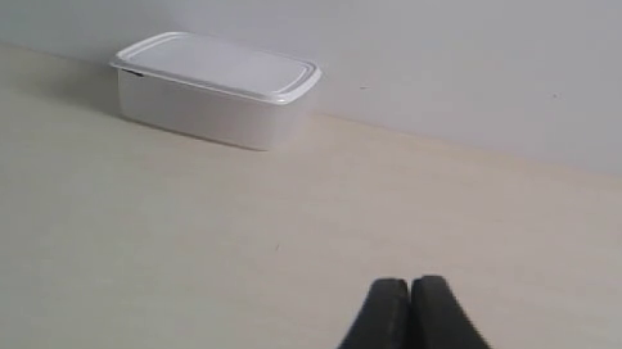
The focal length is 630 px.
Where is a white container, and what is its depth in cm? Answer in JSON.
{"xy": [202, 86], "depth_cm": 60.9}
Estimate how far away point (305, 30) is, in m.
0.708
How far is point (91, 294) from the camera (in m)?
0.411
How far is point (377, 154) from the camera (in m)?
0.674
